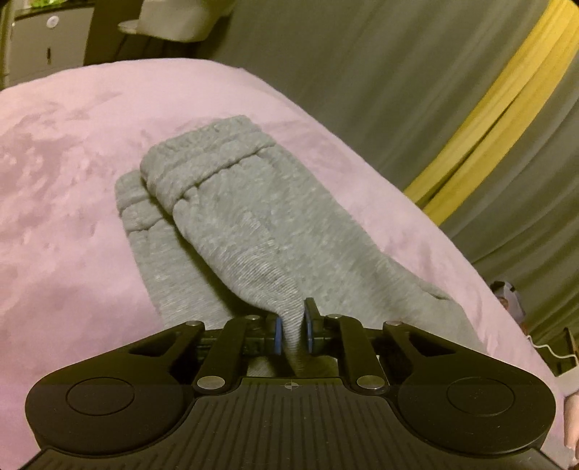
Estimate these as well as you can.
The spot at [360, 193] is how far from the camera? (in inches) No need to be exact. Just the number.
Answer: 15
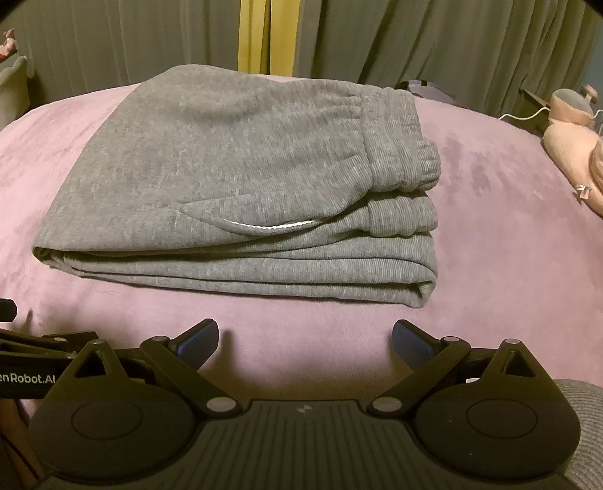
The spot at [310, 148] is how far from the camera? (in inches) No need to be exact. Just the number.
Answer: 7
